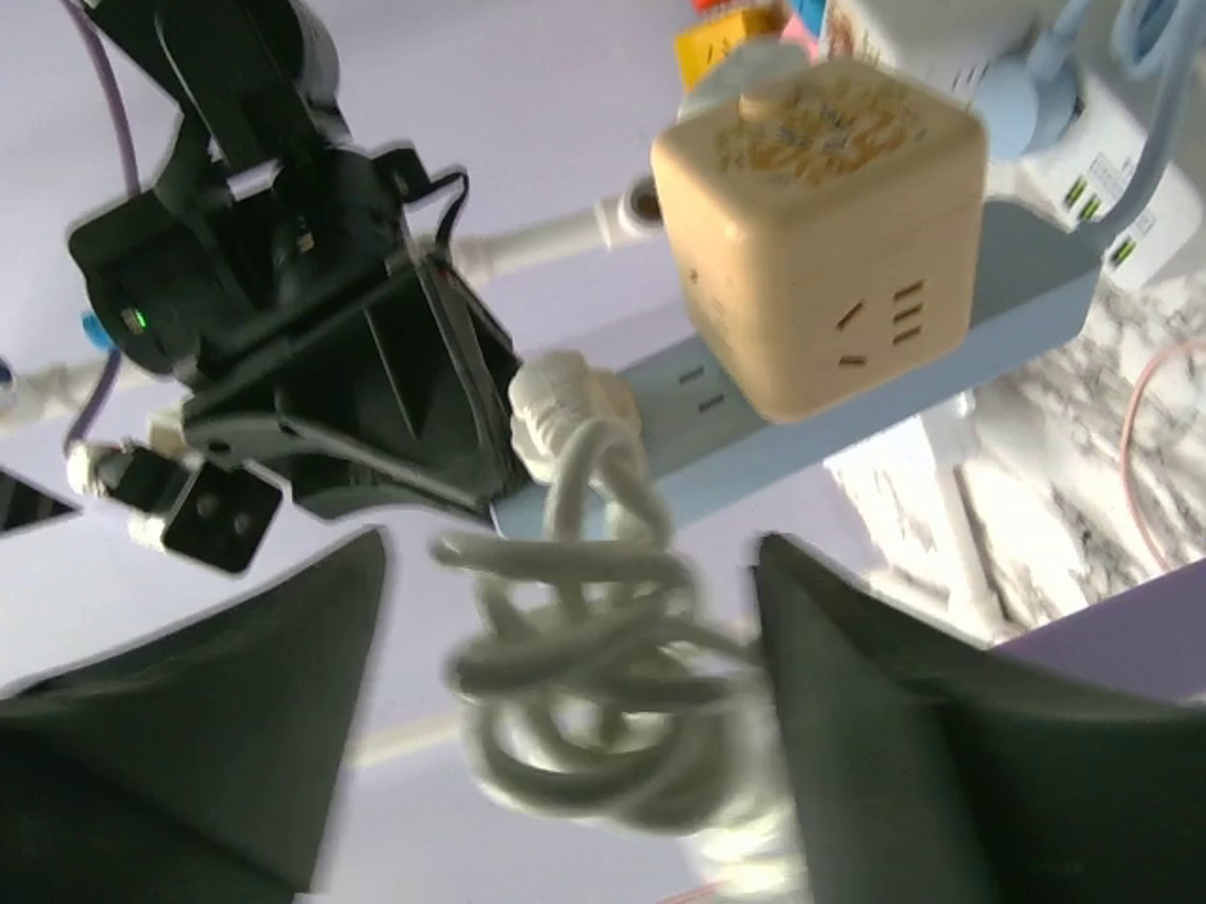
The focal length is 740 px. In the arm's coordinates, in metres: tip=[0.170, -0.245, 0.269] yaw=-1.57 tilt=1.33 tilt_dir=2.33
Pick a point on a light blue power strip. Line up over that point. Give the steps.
Light blue power strip: pixel (713, 452)
Where the gripper would land: (645, 530)
Error right in the picture ≈ -0.008 m (as if seen from straight overhead; perspective puts the point's pixel right of the landing spot)
Error up in the picture ≈ -0.035 m (as if seen from straight overhead; perspective puts the point's pixel above the landing spot)
Picture right, in the arm's axes = (cos(yaw), sin(yaw)) = (cos(-1.57), sin(-1.57)) = (0.001, -1.000)
Picture up, in the arm's axes = (-sin(yaw), cos(yaw)) = (1.000, 0.001)
Move = error right * picture right + error up * picture up = -0.008 * (0.001, -1.000) + (-0.035) * (1.000, 0.001) = (-0.035, 0.008) m
New position = tip + move = (0.170, -0.245) + (-0.035, 0.008) = (0.135, -0.237) m
Length of the move = sqrt((-0.035)^2 + 0.008^2) = 0.036 m
Lined up before moving (within 0.02 m)? 0.036 >= 0.02, so no
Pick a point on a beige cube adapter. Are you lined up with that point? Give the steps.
Beige cube adapter: pixel (822, 196)
Where the gripper would land: (645, 530)
Error right in the picture ≈ -0.050 m (as if seen from straight overhead; perspective puts the point's pixel right of the landing spot)
Error up in the picture ≈ 0.007 m
Picture right, in the arm's axes = (cos(yaw), sin(yaw)) = (cos(-1.57), sin(-1.57)) = (0.001, -1.000)
Picture up, in the arm's axes = (-sin(yaw), cos(yaw)) = (1.000, 0.001)
Move = error right * picture right + error up * picture up = -0.050 * (0.001, -1.000) + 0.007 * (1.000, 0.001) = (0.007, 0.050) m
New position = tip + move = (0.170, -0.245) + (0.007, 0.050) = (0.177, -0.195) m
Length of the move = sqrt(0.007^2 + 0.050^2) = 0.050 m
Lined up (within 0.02 m)? 0.050 >= 0.02, so no
